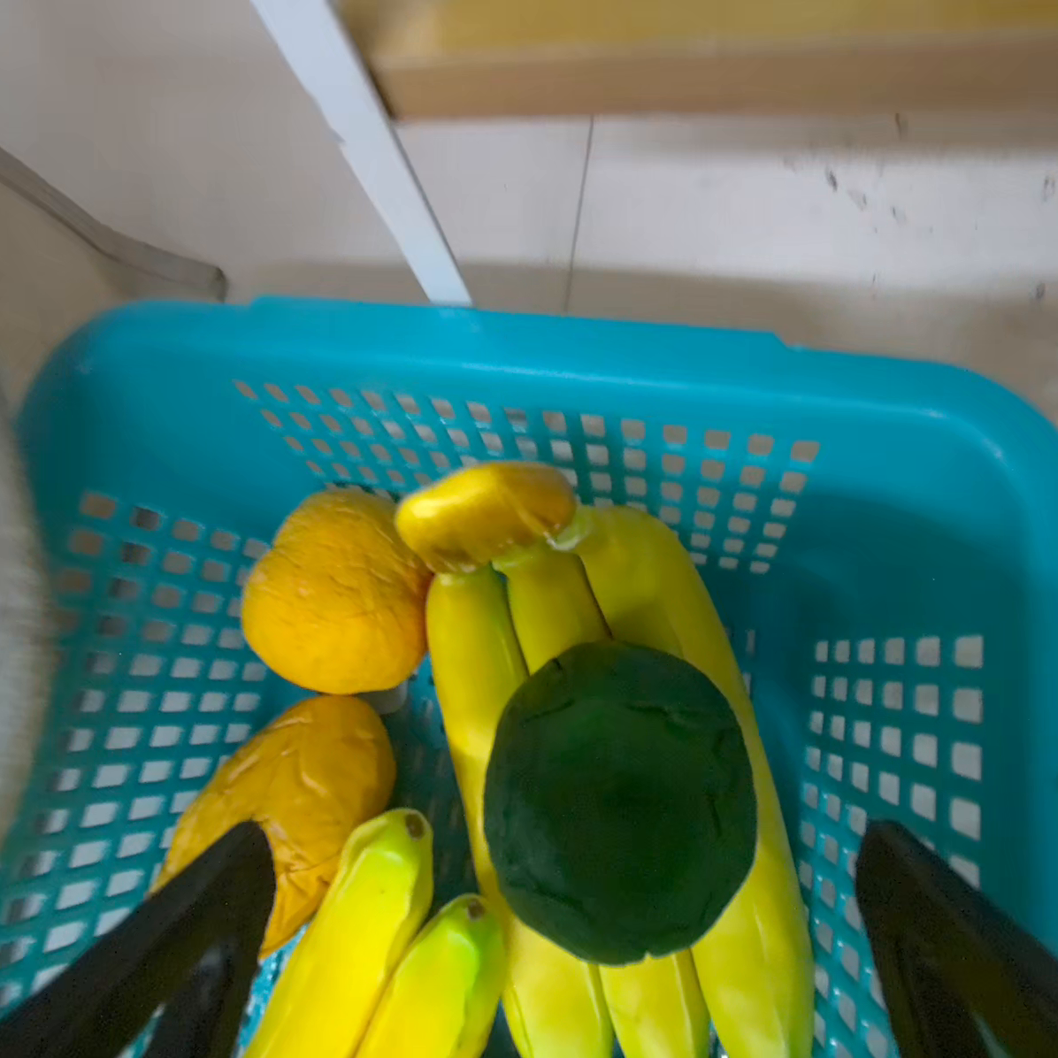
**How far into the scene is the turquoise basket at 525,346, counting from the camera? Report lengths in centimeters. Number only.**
14.3

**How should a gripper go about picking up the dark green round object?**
Grip it gently from opposite sides and lift it straight up, so the yellow bananas beneath it aren't disturbed.

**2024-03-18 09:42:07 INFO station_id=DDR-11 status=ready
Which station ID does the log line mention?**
DDR-11

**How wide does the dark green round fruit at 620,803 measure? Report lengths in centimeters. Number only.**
6.3

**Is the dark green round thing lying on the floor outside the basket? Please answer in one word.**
No

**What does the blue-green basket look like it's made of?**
It looks like it's made of molded plastic.

